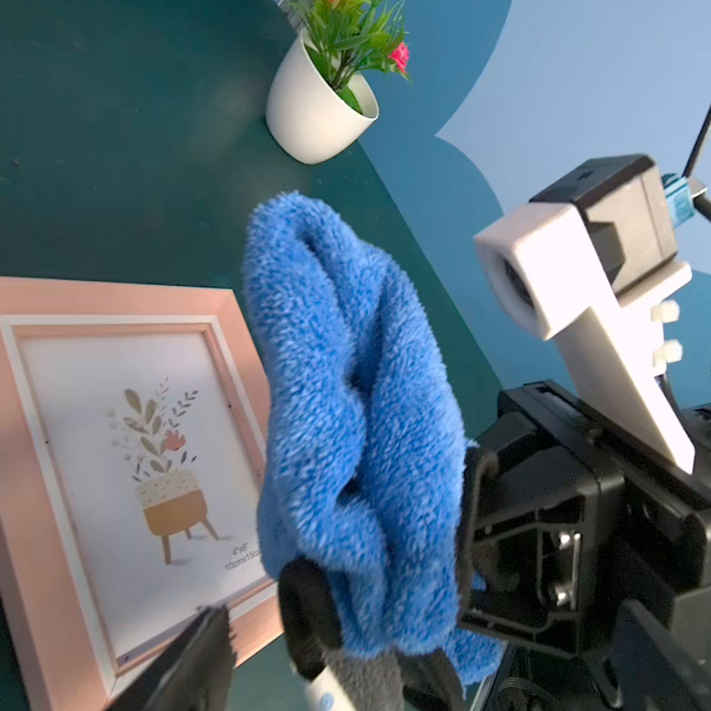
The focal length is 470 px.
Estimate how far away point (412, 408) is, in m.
0.107
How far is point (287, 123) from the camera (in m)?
0.410
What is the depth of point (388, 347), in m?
0.111
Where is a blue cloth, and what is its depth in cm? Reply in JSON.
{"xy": [355, 415], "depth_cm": 10.7}
